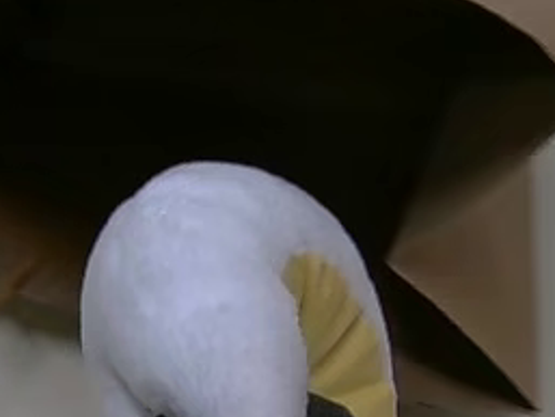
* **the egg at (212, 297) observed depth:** 88 mm.
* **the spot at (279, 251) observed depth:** 101 mm.
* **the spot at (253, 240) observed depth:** 99 mm.
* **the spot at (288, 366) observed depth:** 79 mm.
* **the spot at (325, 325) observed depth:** 101 mm.
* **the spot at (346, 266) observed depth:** 114 mm.
